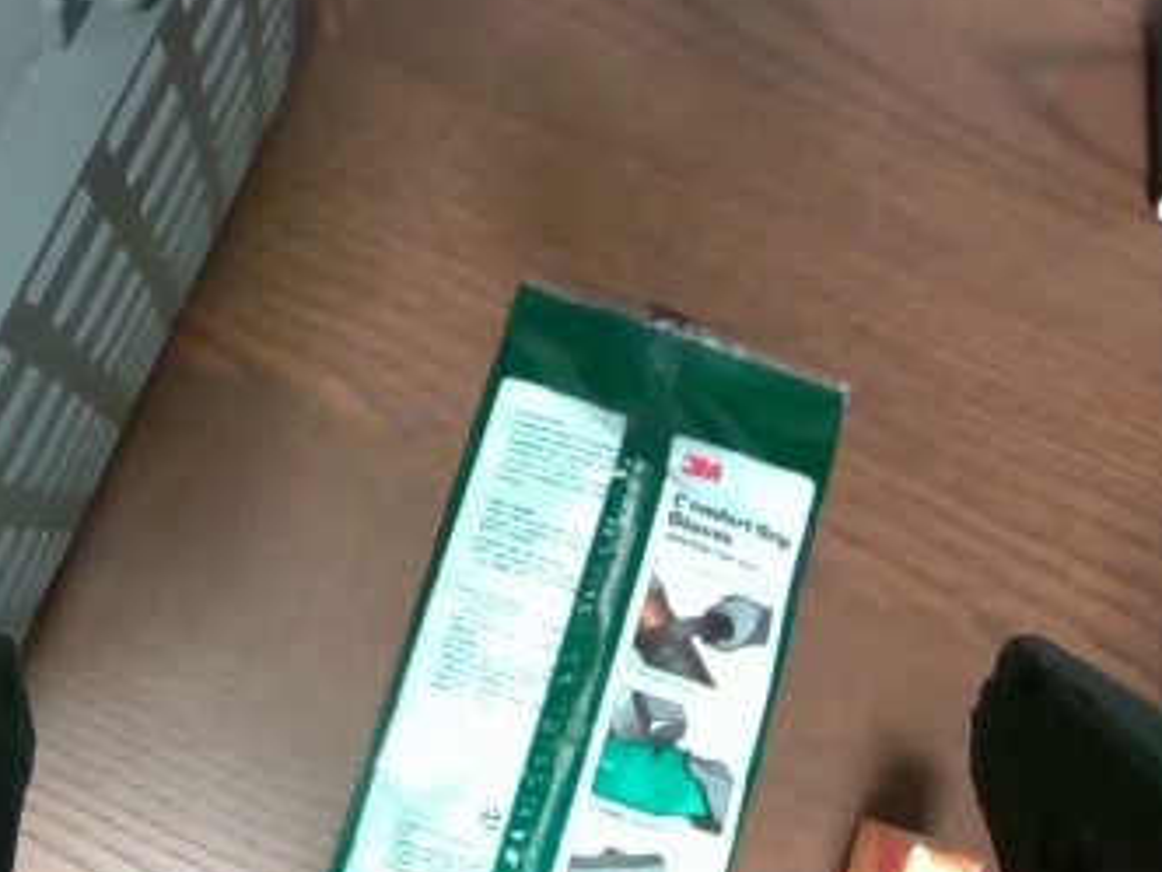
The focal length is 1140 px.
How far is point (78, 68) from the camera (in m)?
0.19
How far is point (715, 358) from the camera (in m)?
0.46
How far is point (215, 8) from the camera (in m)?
0.28
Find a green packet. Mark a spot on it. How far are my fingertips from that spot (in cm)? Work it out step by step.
Where the fingertips would meet: pixel (483, 697), depth ≈ 9.5 cm
Green packet: pixel (561, 772), depth ≈ 40.4 cm
Ahead = object depth - fingertip depth = 40.4 - 9.5 = 30.9 cm
Right of the fingertips ≈ 2.5 cm
Down from the fingertips ≈ 13.6 cm
Total distance = √(ahead² + right² + down²) = √(30.9² + 2.5² + 13.6²) = 33.9 cm
